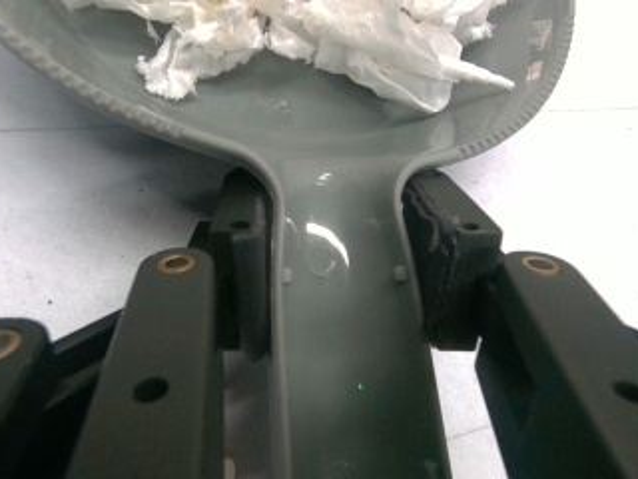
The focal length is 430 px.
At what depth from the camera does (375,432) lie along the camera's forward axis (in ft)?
0.228

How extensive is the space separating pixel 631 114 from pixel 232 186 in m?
0.163

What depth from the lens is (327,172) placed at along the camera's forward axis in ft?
0.300

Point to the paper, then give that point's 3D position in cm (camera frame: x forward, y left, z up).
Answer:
[331,30], at (10.6, -0.3, 5.1)

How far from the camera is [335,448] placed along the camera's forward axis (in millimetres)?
68

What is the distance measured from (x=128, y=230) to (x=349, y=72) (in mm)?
67

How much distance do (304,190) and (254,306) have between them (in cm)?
2.7

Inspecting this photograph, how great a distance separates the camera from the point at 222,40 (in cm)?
10.0

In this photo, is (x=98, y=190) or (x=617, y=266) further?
(x=617, y=266)

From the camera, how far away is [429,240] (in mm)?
81

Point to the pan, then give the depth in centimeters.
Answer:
(331, 128), 11.0 centimeters

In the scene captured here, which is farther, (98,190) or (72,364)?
(98,190)

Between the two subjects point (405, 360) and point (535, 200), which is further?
point (535, 200)

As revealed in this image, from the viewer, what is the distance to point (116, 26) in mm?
99

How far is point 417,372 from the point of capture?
75 millimetres

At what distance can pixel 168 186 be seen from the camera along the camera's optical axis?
0.106 metres

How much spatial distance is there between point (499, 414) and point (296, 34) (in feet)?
0.310

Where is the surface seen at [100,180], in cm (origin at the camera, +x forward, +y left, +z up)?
(10.2, 5.2, 1.4)

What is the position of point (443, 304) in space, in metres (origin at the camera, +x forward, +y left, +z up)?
(0.077, -0.022, -0.011)
